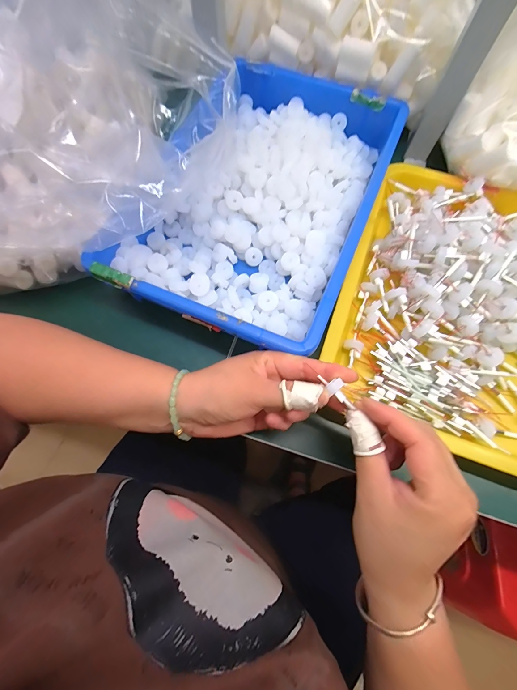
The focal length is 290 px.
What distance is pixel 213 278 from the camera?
326 millimetres

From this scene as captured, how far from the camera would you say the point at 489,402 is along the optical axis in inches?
11.05

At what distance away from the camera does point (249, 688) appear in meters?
0.19

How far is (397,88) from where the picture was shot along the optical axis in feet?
1.22

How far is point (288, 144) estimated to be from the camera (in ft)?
1.14

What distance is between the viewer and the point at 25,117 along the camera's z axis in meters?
0.34

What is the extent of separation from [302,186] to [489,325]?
0.823ft

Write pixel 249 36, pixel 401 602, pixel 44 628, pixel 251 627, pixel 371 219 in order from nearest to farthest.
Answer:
pixel 44 628
pixel 401 602
pixel 251 627
pixel 371 219
pixel 249 36

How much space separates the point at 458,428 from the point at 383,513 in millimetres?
137

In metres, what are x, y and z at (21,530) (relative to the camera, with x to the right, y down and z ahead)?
(-0.162, 0.126, 0.199)

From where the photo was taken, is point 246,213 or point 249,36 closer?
point 246,213

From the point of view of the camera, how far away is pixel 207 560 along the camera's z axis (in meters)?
0.24

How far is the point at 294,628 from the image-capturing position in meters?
0.24

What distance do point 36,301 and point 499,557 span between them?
78.1cm

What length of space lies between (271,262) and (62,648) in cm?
34.3

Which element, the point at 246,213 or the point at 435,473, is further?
the point at 246,213

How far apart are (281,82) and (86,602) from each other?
57.0 centimetres

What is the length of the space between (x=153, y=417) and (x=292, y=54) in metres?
0.48

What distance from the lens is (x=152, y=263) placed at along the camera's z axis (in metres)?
0.32

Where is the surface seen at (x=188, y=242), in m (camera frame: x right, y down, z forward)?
(-0.086, -0.126, 0.361)

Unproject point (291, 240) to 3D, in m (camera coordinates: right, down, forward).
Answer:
(0.037, -0.118, 0.333)

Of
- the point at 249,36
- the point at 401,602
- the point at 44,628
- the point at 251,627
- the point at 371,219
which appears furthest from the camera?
the point at 249,36
